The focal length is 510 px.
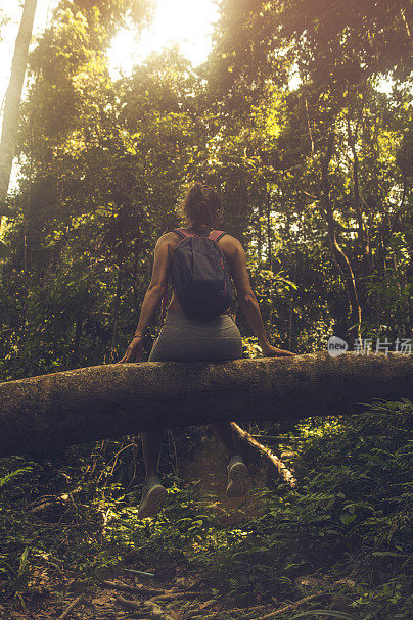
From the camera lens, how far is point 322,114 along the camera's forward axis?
510 inches

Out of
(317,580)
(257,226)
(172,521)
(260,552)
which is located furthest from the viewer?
(257,226)

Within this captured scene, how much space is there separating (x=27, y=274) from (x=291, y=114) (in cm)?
768

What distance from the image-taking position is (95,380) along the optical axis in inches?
126

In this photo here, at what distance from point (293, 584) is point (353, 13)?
9.37 m

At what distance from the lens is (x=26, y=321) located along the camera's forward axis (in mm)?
9393

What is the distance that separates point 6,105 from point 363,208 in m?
10.2

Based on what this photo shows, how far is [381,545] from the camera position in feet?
12.2

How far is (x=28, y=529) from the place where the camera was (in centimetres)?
600

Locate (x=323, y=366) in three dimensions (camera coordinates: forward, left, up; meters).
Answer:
(3.60, -0.83, -0.40)

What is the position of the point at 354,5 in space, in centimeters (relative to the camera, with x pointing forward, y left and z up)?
(928, -257, 526)

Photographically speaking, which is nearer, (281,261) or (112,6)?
(112,6)

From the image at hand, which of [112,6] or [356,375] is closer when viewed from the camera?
[356,375]

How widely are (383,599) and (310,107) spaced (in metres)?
12.2

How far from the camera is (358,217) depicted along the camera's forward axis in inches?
508

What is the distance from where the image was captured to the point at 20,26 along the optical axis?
8202 millimetres

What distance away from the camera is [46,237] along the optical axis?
12717 mm

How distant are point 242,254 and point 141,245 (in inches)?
250

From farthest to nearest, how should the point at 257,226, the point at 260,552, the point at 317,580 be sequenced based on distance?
the point at 257,226, the point at 260,552, the point at 317,580

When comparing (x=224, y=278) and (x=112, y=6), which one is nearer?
(x=224, y=278)

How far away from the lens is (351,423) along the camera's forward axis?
6.90 meters

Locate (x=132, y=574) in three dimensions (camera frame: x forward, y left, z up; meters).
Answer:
(5.42, 0.81, -2.87)

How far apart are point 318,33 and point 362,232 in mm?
4982
